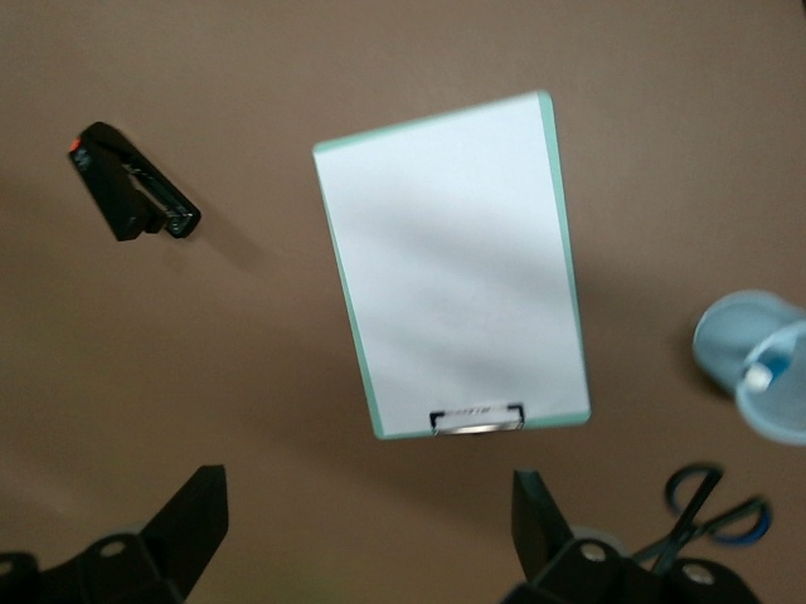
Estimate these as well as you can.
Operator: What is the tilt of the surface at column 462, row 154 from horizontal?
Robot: Approx. 0°.
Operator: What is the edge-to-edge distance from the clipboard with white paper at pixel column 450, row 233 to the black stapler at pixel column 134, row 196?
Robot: Approx. 133 mm.
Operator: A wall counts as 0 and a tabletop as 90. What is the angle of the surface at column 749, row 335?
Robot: Approx. 0°.
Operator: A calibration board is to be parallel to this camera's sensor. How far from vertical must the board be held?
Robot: Approx. 72°.
